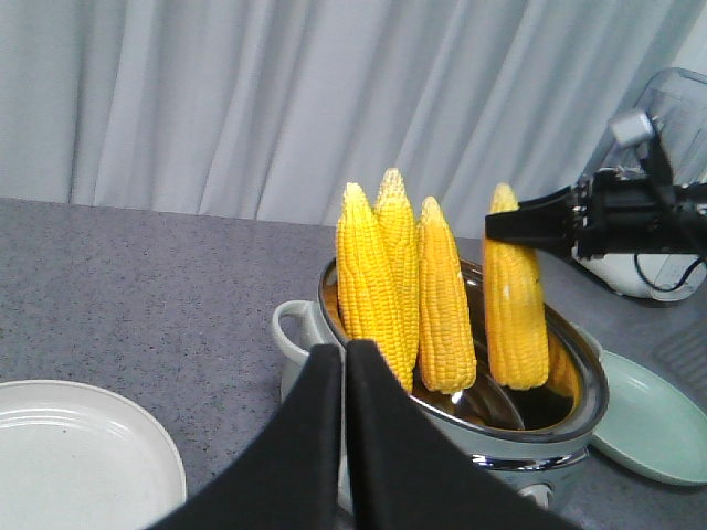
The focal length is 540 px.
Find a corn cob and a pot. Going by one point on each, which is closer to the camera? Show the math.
Corn cob: at (447, 359), depth ≈ 46.4 cm
Pot: at (528, 436), depth ≈ 34.6 cm
Comparison: 34.6 < 46.4
Closer to the camera: pot
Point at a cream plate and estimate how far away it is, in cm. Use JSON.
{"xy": [652, 431], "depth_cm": 61.2}
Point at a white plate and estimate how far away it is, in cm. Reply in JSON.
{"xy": [90, 463], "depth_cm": 38.4}
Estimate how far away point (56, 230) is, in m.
0.63
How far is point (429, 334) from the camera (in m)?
0.47
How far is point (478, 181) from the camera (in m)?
0.94
